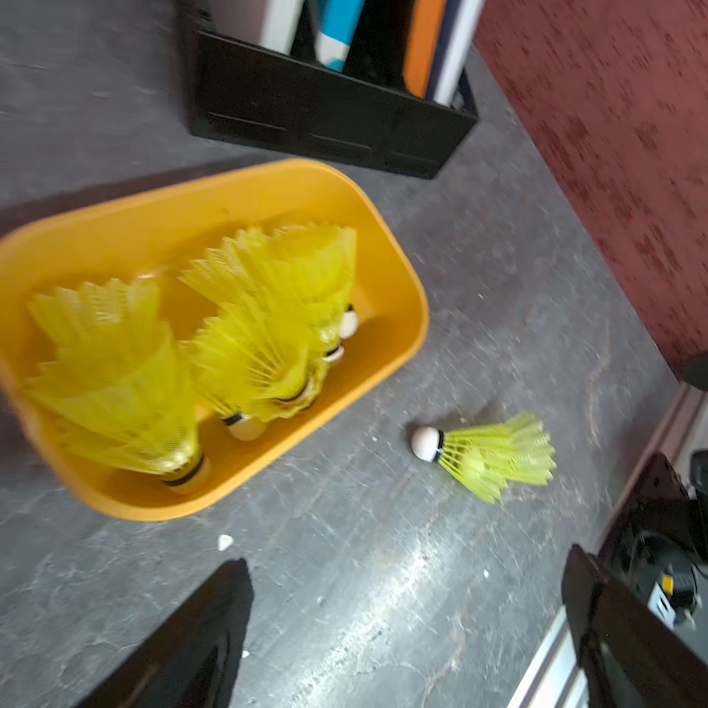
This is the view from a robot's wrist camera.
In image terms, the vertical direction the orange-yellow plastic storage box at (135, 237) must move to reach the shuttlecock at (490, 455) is down.
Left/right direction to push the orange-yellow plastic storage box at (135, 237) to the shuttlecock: right.
